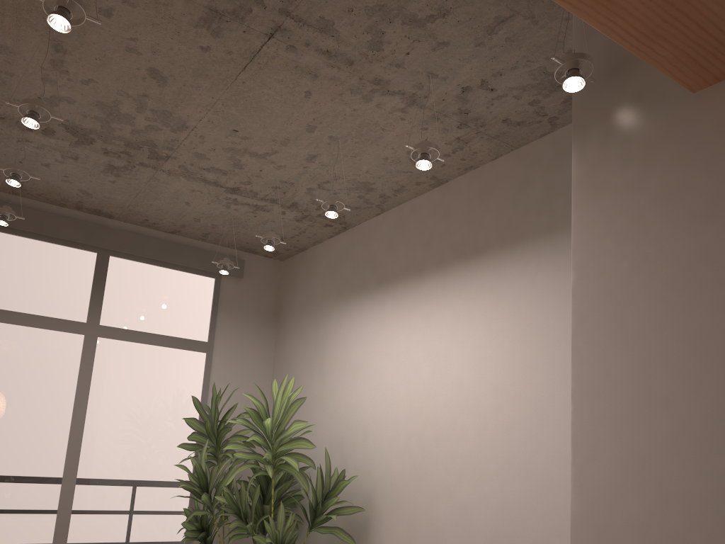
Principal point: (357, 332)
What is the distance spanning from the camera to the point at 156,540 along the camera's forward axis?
514cm

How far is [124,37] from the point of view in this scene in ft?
9.32

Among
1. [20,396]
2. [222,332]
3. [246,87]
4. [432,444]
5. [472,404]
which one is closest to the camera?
[246,87]

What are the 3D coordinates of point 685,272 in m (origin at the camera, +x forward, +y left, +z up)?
(1.88, -0.99, 0.18)

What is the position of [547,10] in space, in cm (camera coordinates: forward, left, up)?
(249, -76, 128)

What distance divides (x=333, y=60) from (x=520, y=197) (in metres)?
1.30

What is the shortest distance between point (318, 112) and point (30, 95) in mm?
1579

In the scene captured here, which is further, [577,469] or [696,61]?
[577,469]

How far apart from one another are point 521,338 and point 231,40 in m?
2.04

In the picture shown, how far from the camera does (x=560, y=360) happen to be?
10.2 ft

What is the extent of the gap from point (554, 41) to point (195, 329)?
3.85m

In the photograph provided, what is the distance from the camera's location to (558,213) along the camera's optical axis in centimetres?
326

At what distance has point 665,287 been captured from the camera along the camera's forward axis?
1926 millimetres

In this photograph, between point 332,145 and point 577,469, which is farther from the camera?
point 332,145

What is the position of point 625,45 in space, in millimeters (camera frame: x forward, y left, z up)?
(1755, -752, 806)

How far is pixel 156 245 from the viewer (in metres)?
5.39

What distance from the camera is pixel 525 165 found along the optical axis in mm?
3523

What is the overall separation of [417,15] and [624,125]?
99cm

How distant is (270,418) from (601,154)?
248 centimetres

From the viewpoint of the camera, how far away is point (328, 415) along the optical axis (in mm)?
4905

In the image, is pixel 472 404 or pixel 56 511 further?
pixel 56 511

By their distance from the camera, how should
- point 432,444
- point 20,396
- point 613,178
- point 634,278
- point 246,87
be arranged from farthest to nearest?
point 20,396 → point 432,444 → point 246,87 → point 613,178 → point 634,278

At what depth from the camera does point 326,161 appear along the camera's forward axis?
12.9 feet
